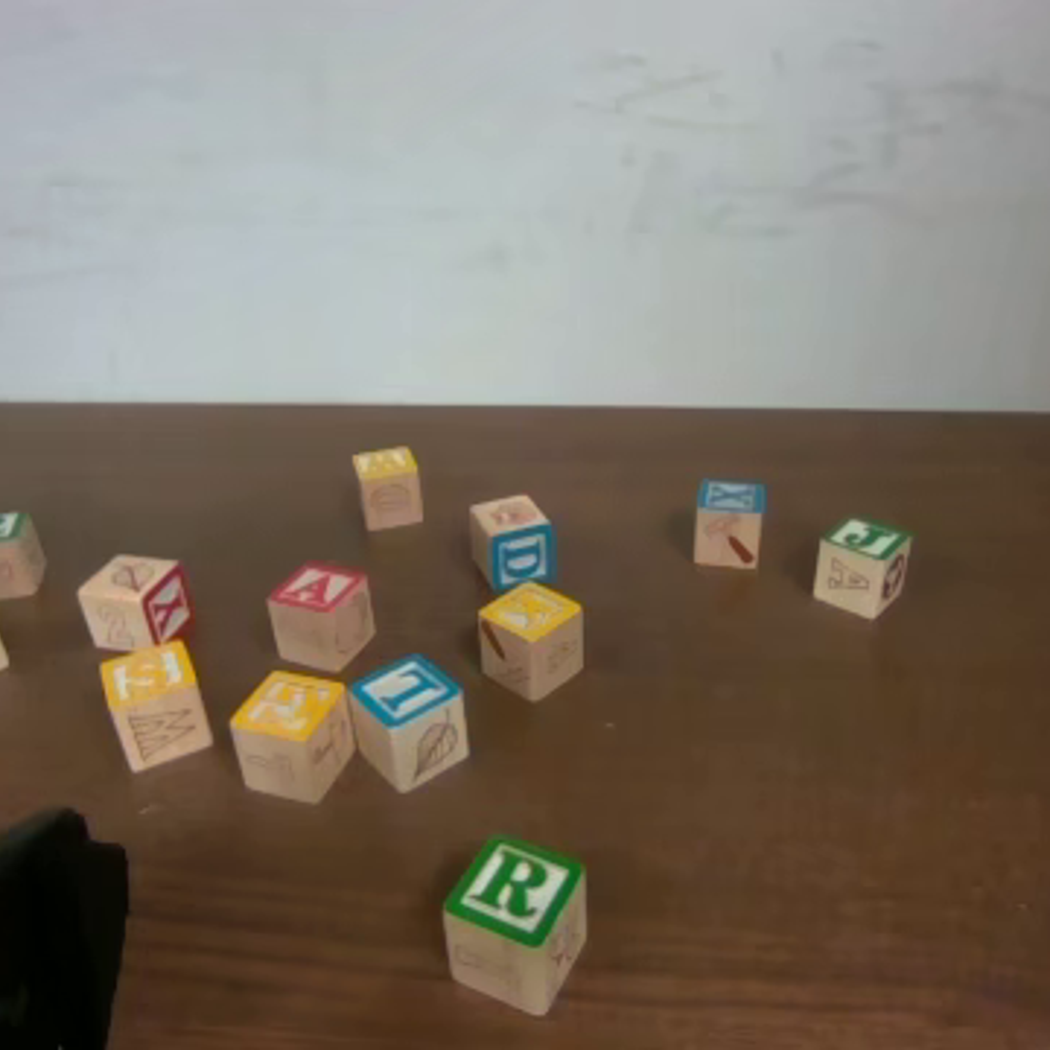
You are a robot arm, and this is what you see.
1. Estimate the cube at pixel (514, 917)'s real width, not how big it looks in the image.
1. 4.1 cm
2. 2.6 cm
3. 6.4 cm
1.
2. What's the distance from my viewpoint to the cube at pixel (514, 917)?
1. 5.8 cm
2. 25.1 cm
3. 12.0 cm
2.
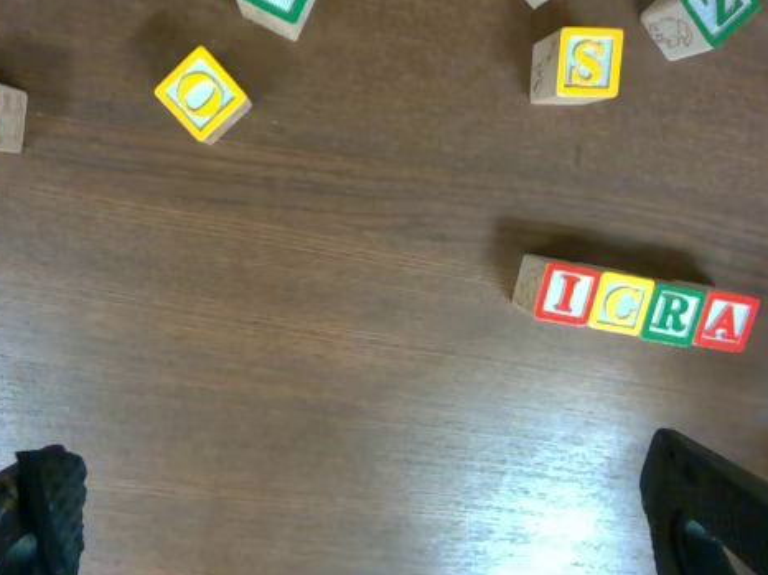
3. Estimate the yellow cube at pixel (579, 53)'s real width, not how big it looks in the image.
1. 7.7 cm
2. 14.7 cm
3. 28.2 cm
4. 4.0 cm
4.
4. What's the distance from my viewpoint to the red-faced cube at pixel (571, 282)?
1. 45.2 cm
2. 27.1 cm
2.
